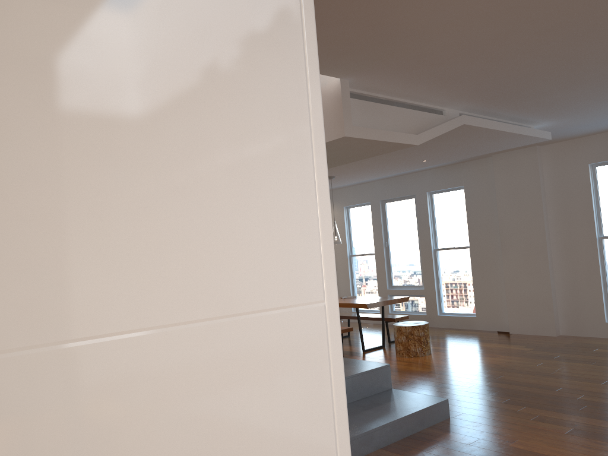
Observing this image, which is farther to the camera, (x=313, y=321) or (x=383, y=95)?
(x=383, y=95)

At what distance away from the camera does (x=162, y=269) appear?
2.28 feet

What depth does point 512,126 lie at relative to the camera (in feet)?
18.3

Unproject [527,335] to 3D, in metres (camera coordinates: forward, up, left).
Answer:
(7.65, -1.56, -3.25)

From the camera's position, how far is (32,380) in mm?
584

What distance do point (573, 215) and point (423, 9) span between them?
541 cm

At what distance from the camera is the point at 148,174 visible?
694 mm

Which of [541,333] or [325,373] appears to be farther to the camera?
[541,333]

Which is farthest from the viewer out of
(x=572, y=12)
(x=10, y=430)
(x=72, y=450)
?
(x=572, y=12)

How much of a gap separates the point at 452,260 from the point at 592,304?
7.54 feet

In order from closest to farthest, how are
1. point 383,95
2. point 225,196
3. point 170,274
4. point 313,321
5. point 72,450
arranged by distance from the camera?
point 72,450, point 170,274, point 225,196, point 313,321, point 383,95

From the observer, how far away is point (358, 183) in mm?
10167

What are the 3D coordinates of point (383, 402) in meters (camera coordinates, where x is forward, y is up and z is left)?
(4.33, -1.43, -0.66)

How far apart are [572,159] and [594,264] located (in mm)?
1460

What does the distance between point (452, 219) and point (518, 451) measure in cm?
573

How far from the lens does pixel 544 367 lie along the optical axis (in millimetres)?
5693

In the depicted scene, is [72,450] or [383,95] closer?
[72,450]

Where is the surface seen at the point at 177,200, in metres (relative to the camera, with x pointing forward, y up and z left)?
(0.72, 0.04, 0.17)

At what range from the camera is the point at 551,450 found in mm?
3468

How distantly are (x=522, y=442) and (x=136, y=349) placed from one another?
12.1 ft

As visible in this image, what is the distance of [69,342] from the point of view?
0.61 meters

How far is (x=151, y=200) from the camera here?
2.28ft

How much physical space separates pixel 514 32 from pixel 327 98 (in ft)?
4.53
